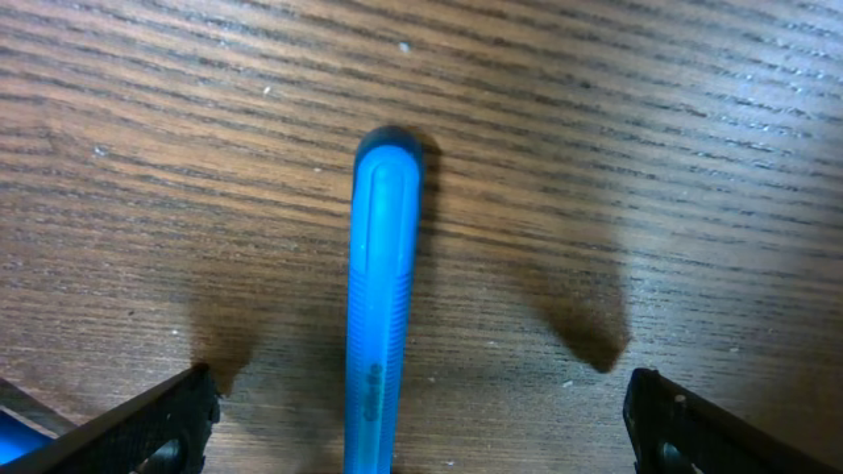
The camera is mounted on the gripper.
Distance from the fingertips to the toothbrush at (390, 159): 58 mm.
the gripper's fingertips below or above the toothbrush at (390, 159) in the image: Below.
